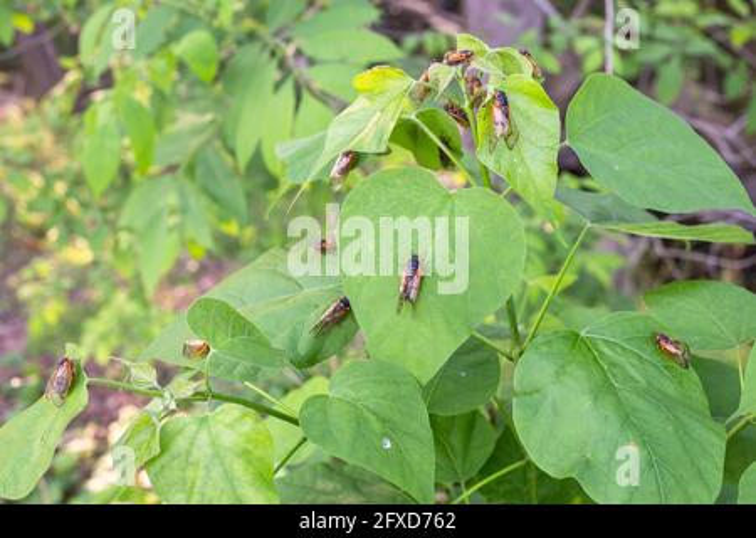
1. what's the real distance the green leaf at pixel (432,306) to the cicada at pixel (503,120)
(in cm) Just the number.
11.8
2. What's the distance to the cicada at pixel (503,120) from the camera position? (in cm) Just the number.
76.4
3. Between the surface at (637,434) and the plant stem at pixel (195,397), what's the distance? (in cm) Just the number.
26.6
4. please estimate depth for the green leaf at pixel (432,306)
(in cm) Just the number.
75.7
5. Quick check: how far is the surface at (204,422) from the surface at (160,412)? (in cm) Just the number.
2.9
